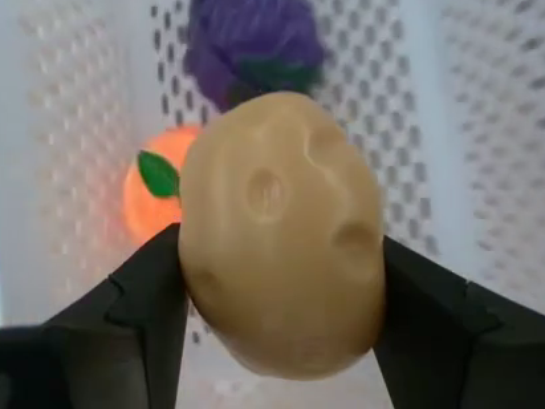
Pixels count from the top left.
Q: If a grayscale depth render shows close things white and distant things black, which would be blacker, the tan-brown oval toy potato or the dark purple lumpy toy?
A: The dark purple lumpy toy.
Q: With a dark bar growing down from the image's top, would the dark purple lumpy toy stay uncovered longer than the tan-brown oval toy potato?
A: No.
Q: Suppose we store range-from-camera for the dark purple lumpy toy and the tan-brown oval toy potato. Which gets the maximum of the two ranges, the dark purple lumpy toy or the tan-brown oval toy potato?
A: The dark purple lumpy toy.
